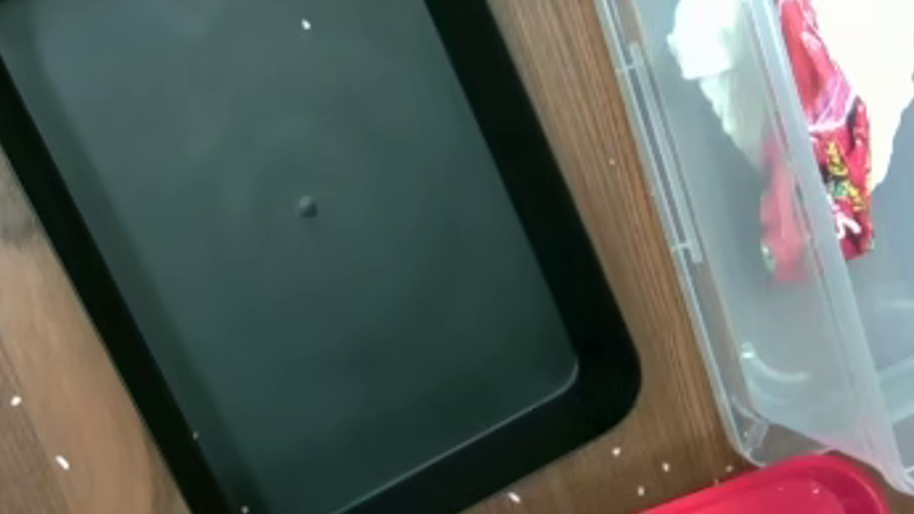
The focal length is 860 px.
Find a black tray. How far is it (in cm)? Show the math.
Location: (221, 27)
Edge pixels: (81, 290), (515, 73)
Apparent span = √((515 - 81)² + (290 - 73)²) = 485 px
Real span ≈ 19.5 cm
Depth = focal length · real span / apparent span = 860 · 19.5 / 485 = 34.6 cm
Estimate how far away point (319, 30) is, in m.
0.35
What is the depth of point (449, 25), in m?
0.36
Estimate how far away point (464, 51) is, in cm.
36.4
